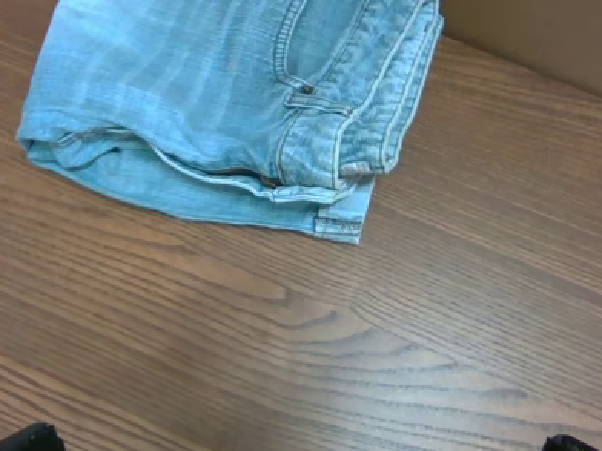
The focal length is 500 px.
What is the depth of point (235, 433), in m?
0.342
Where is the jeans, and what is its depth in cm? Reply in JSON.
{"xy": [218, 108], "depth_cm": 33.7}
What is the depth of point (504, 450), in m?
0.347
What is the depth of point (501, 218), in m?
0.387
